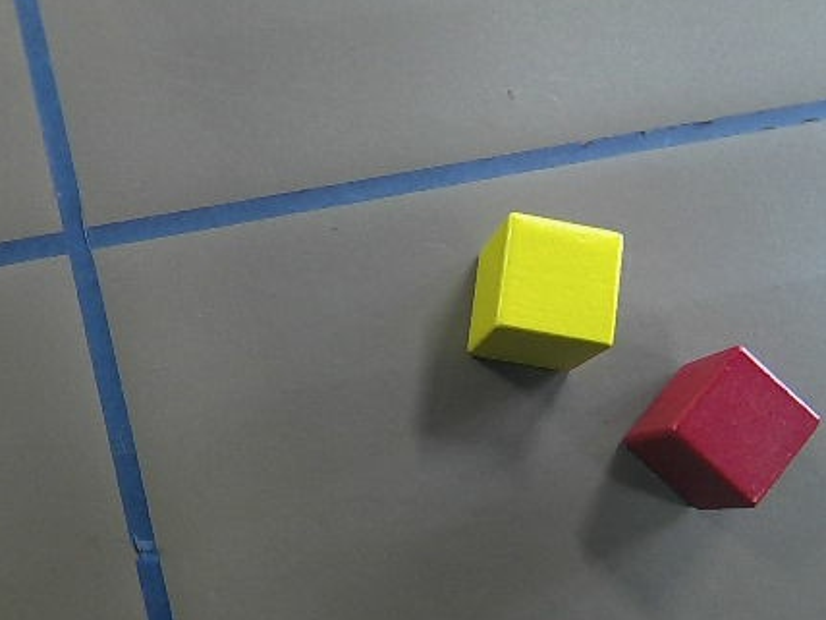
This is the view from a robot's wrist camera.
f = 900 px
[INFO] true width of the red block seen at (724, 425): 0.06 m
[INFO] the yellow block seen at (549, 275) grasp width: 0.06 m
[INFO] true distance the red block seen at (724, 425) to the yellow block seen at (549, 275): 0.09 m
